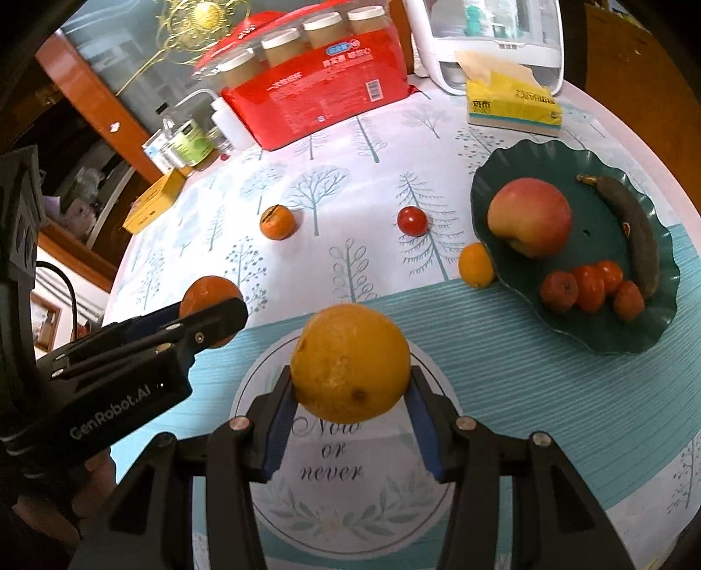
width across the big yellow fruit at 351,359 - 4.7 cm.
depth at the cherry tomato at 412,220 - 22.0 cm.
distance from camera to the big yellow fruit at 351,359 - 9.4 cm.
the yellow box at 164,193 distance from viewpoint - 44.5 cm.
